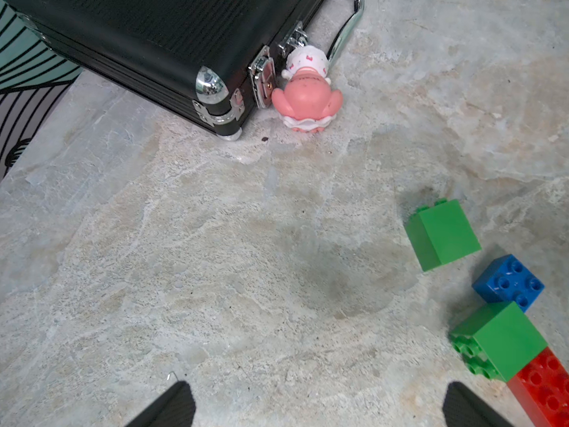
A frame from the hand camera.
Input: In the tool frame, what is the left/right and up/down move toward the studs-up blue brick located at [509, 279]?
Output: 14.0 centimetres to the right, 2.5 centimetres down
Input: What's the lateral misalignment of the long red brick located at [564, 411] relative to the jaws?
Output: 16.3 centimetres to the right
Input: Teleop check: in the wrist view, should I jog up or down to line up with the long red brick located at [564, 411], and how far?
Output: 8.7 centimetres down
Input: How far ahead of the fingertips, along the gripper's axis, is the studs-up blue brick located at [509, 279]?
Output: 9.9 centimetres
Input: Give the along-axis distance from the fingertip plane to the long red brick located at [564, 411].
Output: 4.6 centimetres
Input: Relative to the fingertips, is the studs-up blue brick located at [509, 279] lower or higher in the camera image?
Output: higher
